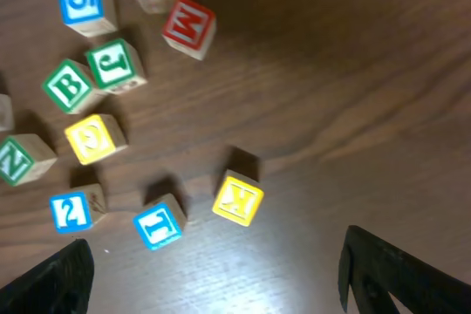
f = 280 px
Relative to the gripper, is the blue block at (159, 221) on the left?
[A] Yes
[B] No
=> A
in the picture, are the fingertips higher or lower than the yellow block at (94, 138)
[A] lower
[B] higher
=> A
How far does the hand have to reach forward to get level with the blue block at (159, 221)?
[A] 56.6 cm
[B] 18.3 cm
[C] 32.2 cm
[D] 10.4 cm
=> D
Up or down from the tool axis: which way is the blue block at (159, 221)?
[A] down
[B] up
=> A
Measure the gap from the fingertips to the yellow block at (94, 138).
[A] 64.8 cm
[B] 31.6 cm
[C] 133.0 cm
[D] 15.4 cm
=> D
